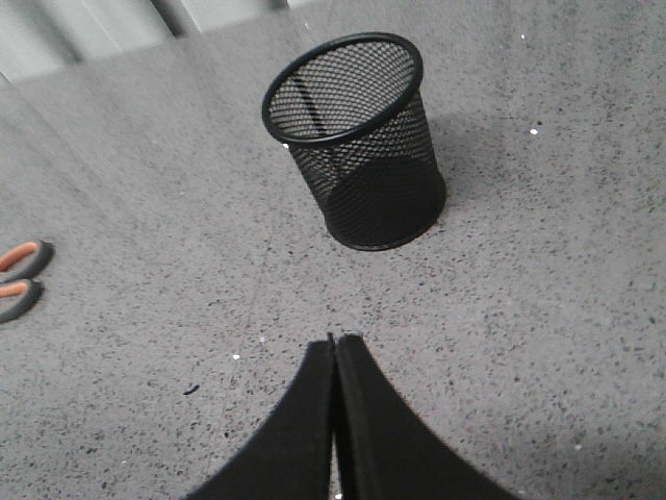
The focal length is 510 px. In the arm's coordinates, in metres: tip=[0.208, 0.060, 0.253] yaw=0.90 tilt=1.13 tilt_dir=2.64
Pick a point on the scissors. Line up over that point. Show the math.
Scissors: pixel (17, 283)
Spot straight below the gripper: (339, 377)
Gap right in the image ≈ -0.306 m
Gap up in the image ≈ 0.195 m
Image right, in the arm's axes = (cos(yaw), sin(yaw)) = (cos(0.90), sin(0.90)) = (0.622, 0.783)
Image up, in the arm's axes = (-sin(yaw), cos(yaw)) = (-0.783, 0.622)
Move = gap right · image right + gap up · image up = -0.306 · (0.622, 0.783) + 0.195 · (-0.783, 0.622) = (-0.343, -0.118) m
Target = tip + move = (0.208, 0.060) + (-0.343, -0.118) = (-0.135, -0.058) m
Distance to move = √((-0.343)² + (-0.118)²) = 0.363 m
Lined up before the move (within 0.02 m)? 0.363 ≥ 0.02, so no
